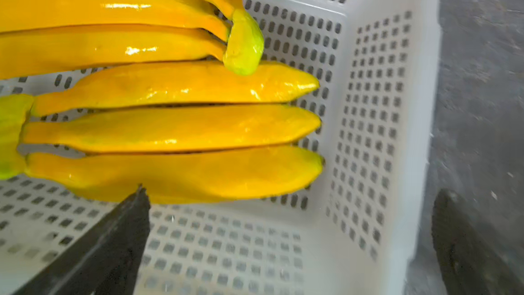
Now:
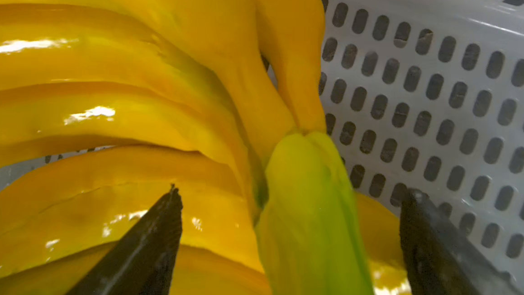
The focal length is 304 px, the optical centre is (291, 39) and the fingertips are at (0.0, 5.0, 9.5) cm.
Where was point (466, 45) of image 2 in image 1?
[300, 14]
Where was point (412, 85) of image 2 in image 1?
[281, 32]
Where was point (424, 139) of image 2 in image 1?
[287, 54]
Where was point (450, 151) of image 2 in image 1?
[298, 57]
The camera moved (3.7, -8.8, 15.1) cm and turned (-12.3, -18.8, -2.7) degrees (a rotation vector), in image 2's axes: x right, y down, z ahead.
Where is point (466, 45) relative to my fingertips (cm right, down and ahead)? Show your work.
Same point in image 1: (300, 14)
Lens distortion: small
Without the rotation = (300, 14) rotated by (12.3, 18.8, 2.7) degrees = (411, -56)
Shift in y = -56 − 45 = -101 px
Pixels from centre = -56 − 39 = -95 px
Depth = (focal length × move down − pixels from centre × move ahead) ÷ shift = (304 × (-8.8) − (-95) × 15.1) ÷ (-101) = (-2675.2 − (-1434.5)) ÷ (-101) = -1240.7 ÷ (-101) = 12.3 cm
Right of the camera = (x − centre x) × depth ÷ focal length = (466 − 291) × 12.3 ÷ 304 = 7.1 cm
Down from the camera = (y − centre y) × depth ÷ focal length = (45 − 39) × 12.3 ÷ 304 = 0.2 cm
From the fingertips = (right, down, depth) − fingertips = (7.1, 0.2, 12.3) − (0.0, 5.0, 9.5) = (7.1, -4.8, 2.8) cm
Between the fingers? no
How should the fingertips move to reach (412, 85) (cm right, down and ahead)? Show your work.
Same point in image 1: (281, 32)
Lens distortion: small
Without the rotation = (281, 32) rotated by (12.3, 18.8, 2.7) degrees = (387, -35)
Shift in y = -35 − 85 = -120 px
Pixels from centre = -35 − 39 = -74 px
Depth = (focal length × move down − pixels from centre × move ahead) ÷ shift = (304 × (-8.8) − (-74) × 15.1) ÷ (-120) = (-2675.2 − (-1117.4)) ÷ (-120) = -1557.8 ÷ (-120) = 13.0 cm
Right of the camera ≈ 5.2 cm
Down from the camera ≈ 1.8 cm
From the fingertips = (right, down, depth) − fingertips = (5.2, 1.8, 13.0) − (0.0, 5.0, 9.5) = (5.2, -3.2, 3.5) cm
Between the fingers? no
